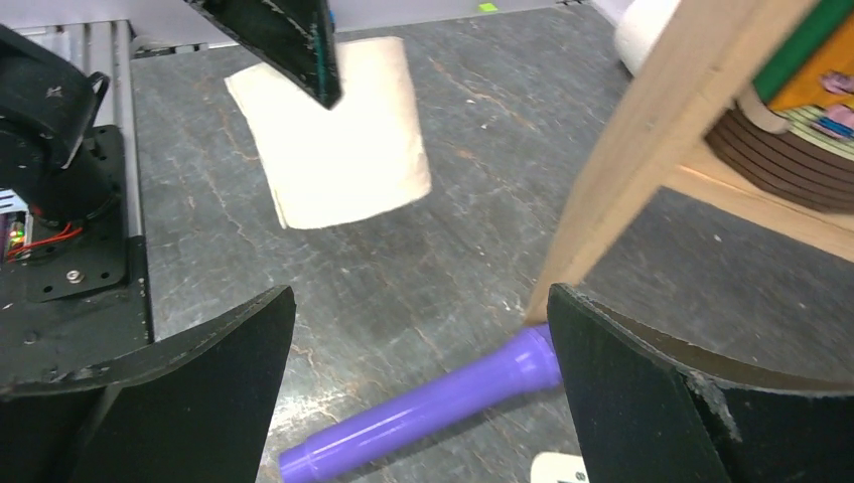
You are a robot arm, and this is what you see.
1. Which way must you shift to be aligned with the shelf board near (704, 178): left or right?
Right
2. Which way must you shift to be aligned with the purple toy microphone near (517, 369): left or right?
Right
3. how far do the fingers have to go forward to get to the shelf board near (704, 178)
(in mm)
73 mm
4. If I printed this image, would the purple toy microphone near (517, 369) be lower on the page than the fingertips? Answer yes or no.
Yes
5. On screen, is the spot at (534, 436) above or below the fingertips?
Below
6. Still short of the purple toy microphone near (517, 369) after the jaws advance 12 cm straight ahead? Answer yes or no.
No
